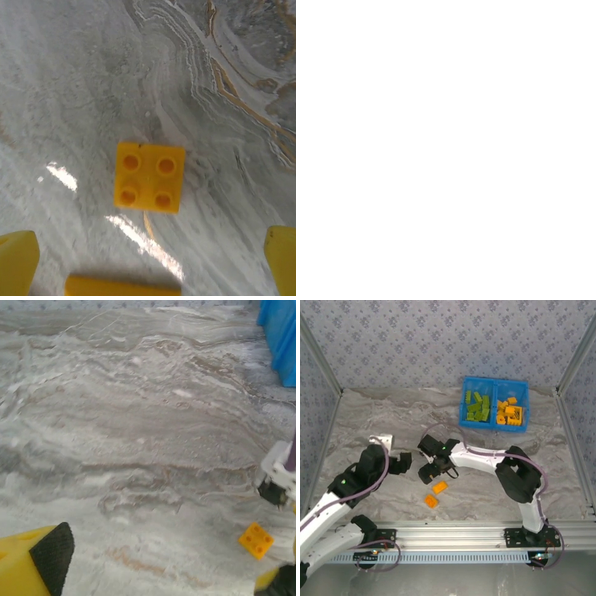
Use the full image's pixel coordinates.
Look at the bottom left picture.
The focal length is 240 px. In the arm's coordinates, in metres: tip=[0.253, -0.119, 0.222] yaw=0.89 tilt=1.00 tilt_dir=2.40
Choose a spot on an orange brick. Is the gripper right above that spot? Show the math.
Orange brick: at (255, 540)
Where the gripper would land: (165, 577)
Error right in the image: about 0.107 m
Error up in the image: about 0.040 m
Image right, in the arm's axes = (cos(yaw), sin(yaw)) = (cos(0.89), sin(0.89)) = (0.629, 0.777)
Image up, in the arm's axes = (-sin(yaw), cos(yaw)) = (-0.777, 0.629)
Move = error right * image right + error up * image up = 0.107 * (0.629, 0.777) + 0.040 * (-0.777, 0.629) = (0.036, 0.108) m
New position = tip + move = (0.253, -0.119) + (0.036, 0.108) = (0.289, -0.011) m
Distance to move = sqrt(0.036^2 + 0.108^2) = 0.114 m
Lined up (within 0.02 m)? 0.114 >= 0.02, so no
